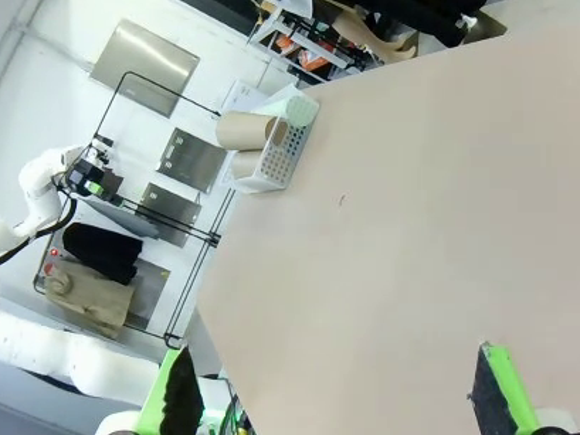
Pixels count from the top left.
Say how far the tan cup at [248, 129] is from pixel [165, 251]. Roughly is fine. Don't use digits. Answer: Three hundred fifty-eight centimetres
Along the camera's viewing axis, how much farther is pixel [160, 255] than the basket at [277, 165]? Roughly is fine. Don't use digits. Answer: Three hundred forty-two centimetres
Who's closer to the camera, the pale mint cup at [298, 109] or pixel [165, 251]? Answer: The pale mint cup at [298, 109]
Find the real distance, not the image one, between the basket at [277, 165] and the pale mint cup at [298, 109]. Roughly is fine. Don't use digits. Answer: Thirteen centimetres
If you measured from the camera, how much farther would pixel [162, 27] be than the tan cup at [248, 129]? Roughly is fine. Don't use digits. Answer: Three hundred twenty-one centimetres
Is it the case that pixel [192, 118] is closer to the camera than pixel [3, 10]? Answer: Nope
